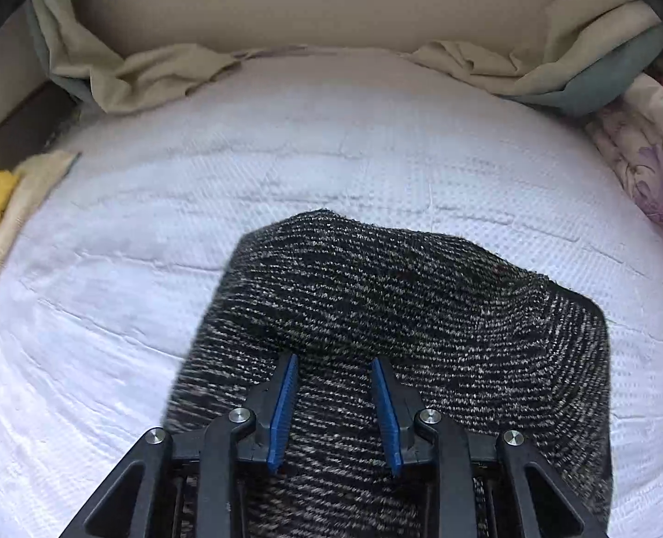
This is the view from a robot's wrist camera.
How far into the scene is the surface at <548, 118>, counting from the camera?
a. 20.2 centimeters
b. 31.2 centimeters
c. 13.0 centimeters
b

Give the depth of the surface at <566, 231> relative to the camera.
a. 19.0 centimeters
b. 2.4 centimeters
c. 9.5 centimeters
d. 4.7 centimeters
a

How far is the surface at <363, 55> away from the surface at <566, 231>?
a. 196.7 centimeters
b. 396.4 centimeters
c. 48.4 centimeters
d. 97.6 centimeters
c

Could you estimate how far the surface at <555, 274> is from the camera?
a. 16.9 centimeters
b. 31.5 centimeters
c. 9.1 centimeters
a

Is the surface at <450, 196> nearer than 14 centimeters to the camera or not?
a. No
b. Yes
a

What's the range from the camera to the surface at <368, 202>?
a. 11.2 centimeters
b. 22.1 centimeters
b

